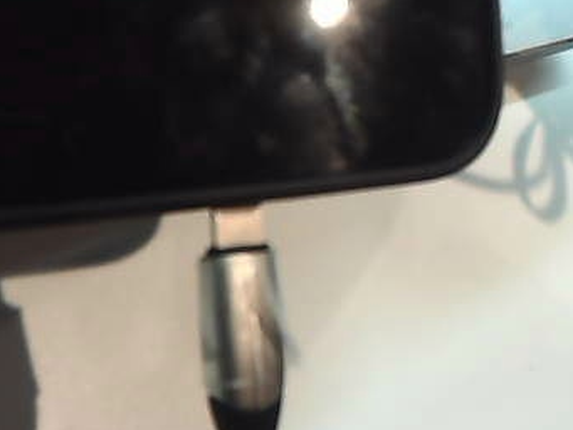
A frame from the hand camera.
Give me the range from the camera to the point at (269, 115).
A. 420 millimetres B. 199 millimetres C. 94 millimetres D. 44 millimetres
C.
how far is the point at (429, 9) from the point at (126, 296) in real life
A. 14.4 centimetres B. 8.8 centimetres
B.
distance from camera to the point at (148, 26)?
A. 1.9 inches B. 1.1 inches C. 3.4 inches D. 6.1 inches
C.
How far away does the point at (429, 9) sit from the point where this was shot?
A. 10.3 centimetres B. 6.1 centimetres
A.
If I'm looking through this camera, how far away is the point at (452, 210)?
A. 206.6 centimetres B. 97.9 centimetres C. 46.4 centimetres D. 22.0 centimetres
D.
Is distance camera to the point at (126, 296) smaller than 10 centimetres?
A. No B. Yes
A.
